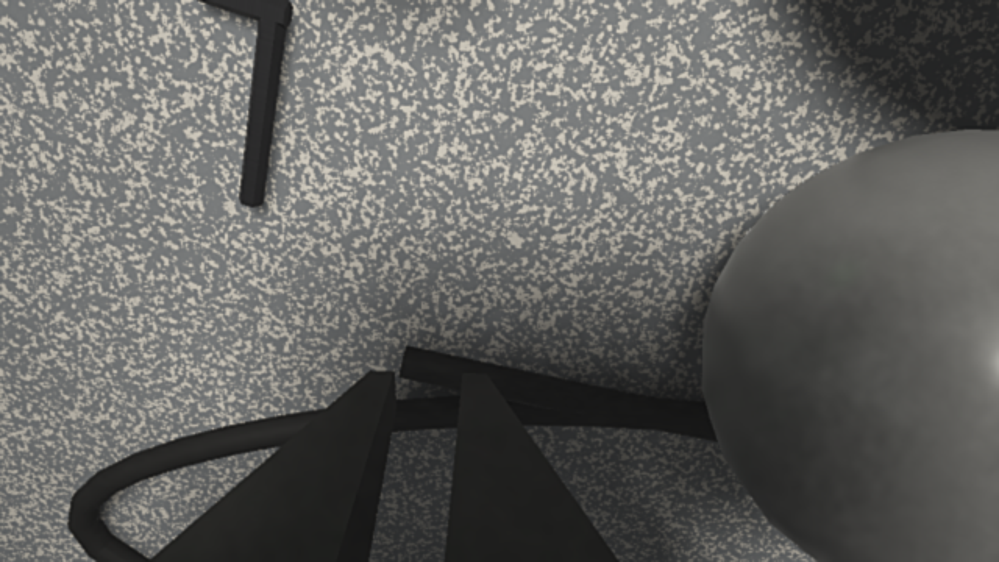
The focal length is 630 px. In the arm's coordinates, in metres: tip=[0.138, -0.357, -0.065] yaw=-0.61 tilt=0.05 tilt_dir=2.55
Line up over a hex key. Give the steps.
Hex key: pixel (261, 88)
Going straight down, the gripper lands at: (442, 332)
Offset right in the image ≈ -0.030 m
Offset up in the image ≈ 0.050 m
Image right, in the arm's axes = (cos(yaw), sin(yaw)) = (cos(-0.61), sin(-0.61)) = (0.820, -0.573)
Image up, in the arm's axes = (-sin(yaw), cos(yaw)) = (0.573, 0.820)
Move = offset right * image right + offset up * image up = -0.030 * (0.820, -0.573) + 0.050 * (0.573, 0.820) = (0.004, 0.058) m
Goal = tip + move = (0.138, -0.357) + (0.004, 0.058) = (0.142, -0.299) m
Distance to move = sqrt(0.004^2 + 0.058^2) = 0.058 m
Lined up to begin with (within 0.02 m)? 0.058 >= 0.02, so no
